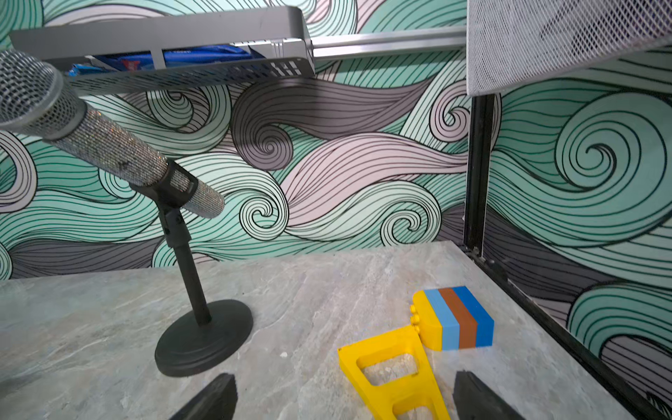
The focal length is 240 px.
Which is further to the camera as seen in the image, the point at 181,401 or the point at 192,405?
the point at 181,401

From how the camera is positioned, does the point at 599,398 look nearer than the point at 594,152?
Yes

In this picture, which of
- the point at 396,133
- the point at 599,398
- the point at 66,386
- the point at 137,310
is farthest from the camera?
the point at 396,133

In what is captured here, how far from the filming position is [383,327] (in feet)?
0.933

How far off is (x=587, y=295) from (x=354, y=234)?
384 mm

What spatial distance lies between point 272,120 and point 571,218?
51.1 centimetres

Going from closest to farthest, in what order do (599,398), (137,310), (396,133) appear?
(599,398)
(137,310)
(396,133)

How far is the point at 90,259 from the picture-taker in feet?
1.831

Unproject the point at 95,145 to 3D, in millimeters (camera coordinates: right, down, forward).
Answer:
(-227, -53, 216)

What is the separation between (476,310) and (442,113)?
1.208 feet

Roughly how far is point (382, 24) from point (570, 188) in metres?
0.393

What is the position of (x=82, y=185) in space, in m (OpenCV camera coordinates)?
(-0.565, -0.043, 0.512)

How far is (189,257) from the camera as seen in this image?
12.02 inches

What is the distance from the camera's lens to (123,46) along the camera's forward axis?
0.300 metres

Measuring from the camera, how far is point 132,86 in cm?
39.6

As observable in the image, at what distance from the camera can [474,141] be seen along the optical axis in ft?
1.537

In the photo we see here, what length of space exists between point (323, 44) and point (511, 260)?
1.629ft

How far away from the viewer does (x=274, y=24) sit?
0.302m

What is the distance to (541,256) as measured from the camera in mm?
366

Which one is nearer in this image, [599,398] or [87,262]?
[599,398]

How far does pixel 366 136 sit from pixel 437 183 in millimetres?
189

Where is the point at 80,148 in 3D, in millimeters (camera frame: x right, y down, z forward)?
(-236, -49, 212)

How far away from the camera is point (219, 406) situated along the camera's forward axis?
0.077 meters
